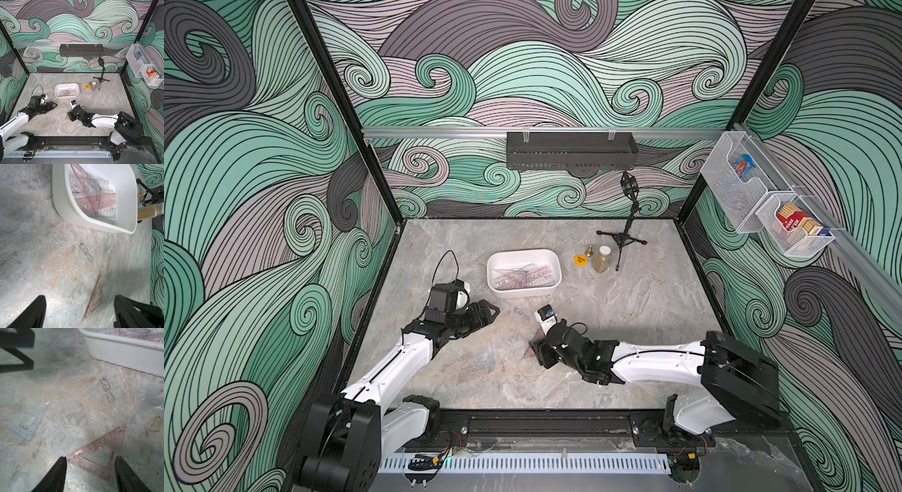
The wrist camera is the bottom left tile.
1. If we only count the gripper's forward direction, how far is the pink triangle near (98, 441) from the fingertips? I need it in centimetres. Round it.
Approx. 5 cm
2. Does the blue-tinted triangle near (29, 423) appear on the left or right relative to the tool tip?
Left
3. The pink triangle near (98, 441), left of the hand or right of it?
Right
